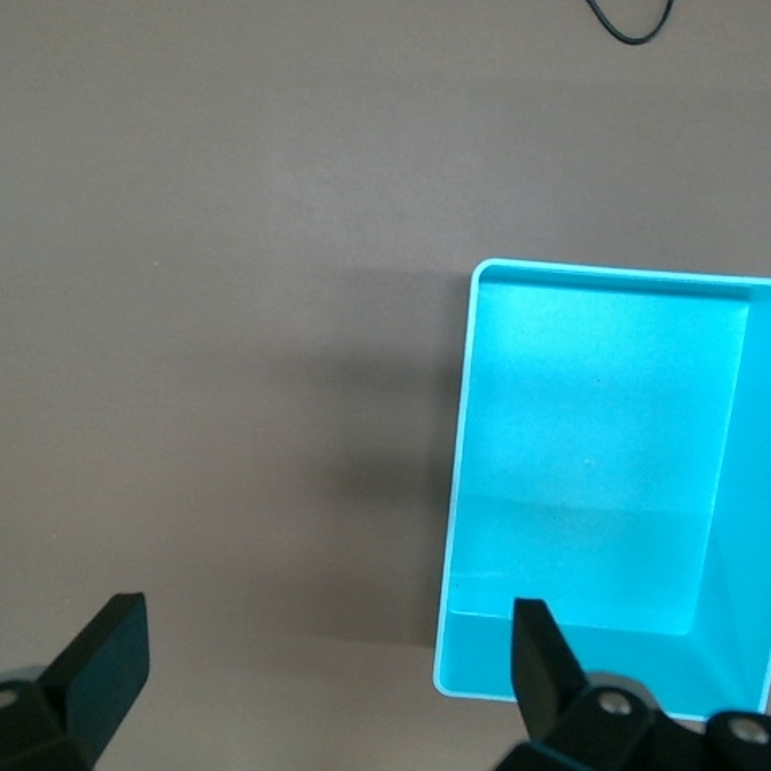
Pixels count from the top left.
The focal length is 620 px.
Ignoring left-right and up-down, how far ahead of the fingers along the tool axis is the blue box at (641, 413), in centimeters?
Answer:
approx. 34.2 cm
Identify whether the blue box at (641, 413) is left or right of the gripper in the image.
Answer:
right
